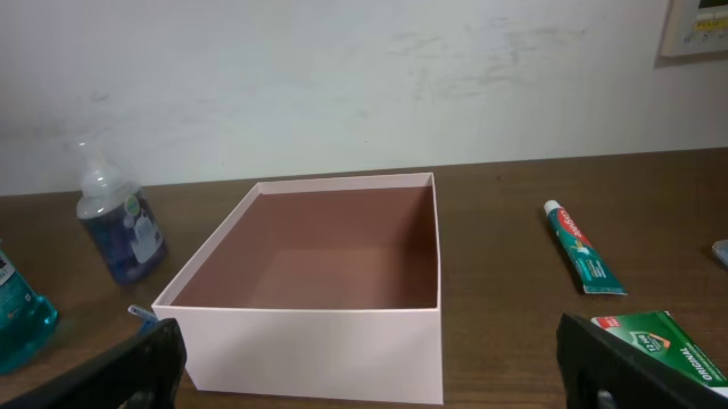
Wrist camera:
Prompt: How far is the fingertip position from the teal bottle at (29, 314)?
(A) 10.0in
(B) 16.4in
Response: B

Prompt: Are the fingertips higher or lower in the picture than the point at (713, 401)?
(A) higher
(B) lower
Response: A

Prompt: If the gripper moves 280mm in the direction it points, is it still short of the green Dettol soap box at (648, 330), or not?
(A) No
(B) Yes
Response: A

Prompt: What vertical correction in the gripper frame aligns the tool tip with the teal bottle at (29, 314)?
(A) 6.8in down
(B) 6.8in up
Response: A

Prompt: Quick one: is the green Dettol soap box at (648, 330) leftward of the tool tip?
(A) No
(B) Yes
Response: A

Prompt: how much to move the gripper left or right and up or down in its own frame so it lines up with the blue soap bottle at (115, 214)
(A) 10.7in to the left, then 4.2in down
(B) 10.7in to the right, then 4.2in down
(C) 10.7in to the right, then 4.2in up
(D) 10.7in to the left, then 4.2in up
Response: A

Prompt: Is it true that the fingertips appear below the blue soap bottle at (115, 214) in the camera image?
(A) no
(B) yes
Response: B

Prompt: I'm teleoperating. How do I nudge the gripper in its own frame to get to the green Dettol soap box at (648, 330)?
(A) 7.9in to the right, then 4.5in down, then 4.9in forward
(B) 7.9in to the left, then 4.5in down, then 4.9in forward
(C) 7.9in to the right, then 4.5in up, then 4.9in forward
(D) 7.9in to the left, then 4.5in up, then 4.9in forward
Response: A

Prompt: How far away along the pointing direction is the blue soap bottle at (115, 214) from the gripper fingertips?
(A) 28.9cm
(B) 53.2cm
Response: A

